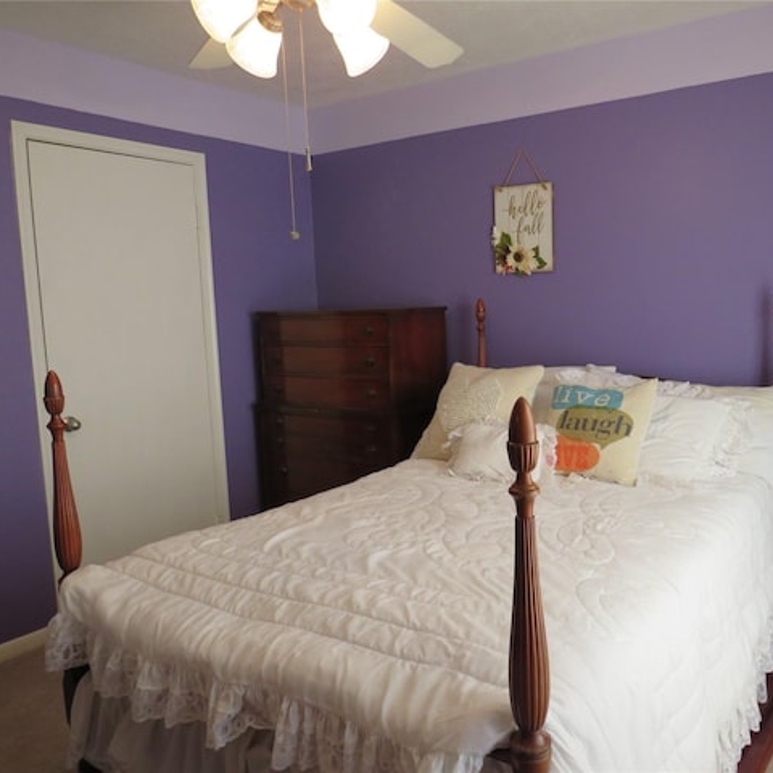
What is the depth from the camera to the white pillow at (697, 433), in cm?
253.9
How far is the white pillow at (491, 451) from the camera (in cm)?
262.7
